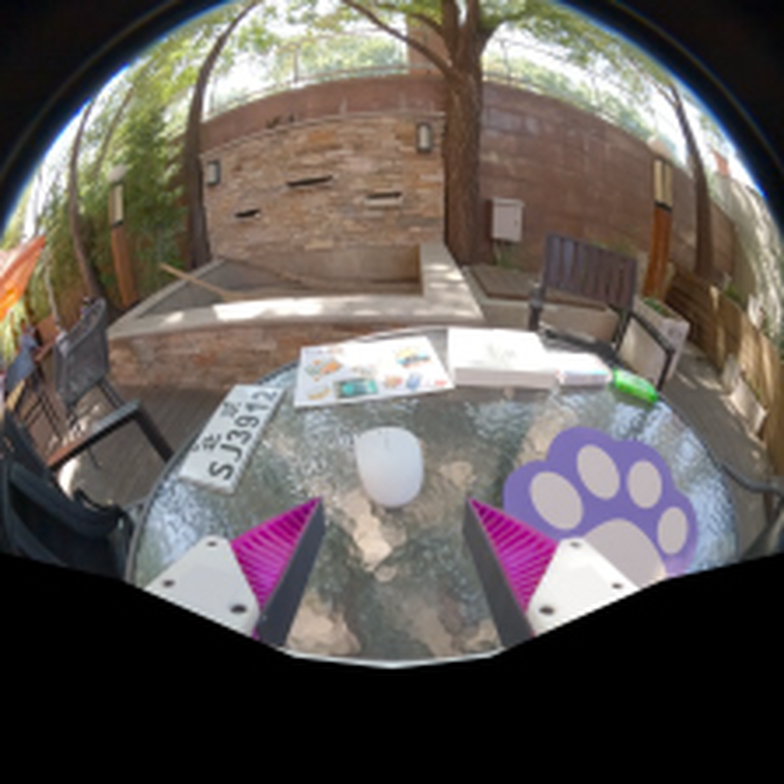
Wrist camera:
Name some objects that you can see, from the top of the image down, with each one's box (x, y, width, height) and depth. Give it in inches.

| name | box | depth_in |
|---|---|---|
| wall lantern | [416, 122, 18, 32] | 79.4 |
| gray utility box | [490, 200, 32, 42] | 100.2 |
| black patio chair | [528, 234, 148, 154] | 41.5 |
| white box | [448, 329, 108, 59] | 16.1 |
| colorful sticker sheet | [294, 336, 158, 70] | 17.2 |
| white box | [550, 350, 62, 35] | 16.0 |
| green object | [612, 368, 46, 34] | 14.9 |
| white computer mouse | [354, 427, 70, 81] | 10.1 |
| purple paw mouse pad | [504, 427, 192, 161] | 9.4 |

